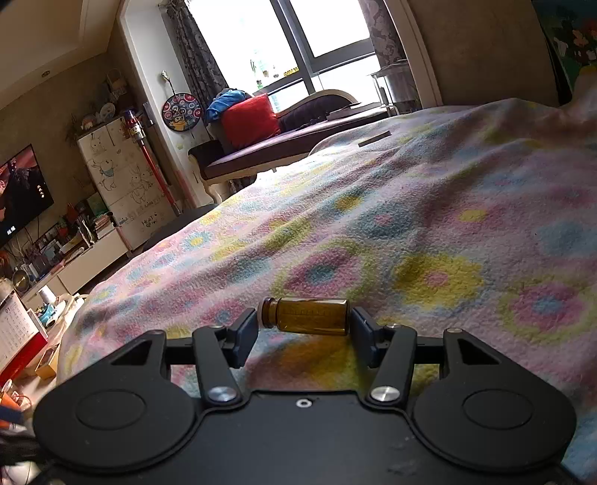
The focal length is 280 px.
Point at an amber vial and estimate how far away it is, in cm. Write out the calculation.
Location: (297, 315)
Opposite edges: (304, 333), (305, 298)
Apparent size = sqrt((305 - 304)**2 + (333 - 298)**2) = 35 px
Actual size ~ 1.7 cm
Depth = focal length * actual size / apparent size = 280 * 1.7 / 35 = 13.6 cm
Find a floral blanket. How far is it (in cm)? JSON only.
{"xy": [463, 219], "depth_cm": 18.7}
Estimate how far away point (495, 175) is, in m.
0.21
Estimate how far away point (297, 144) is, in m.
1.44
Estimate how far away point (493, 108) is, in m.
0.34
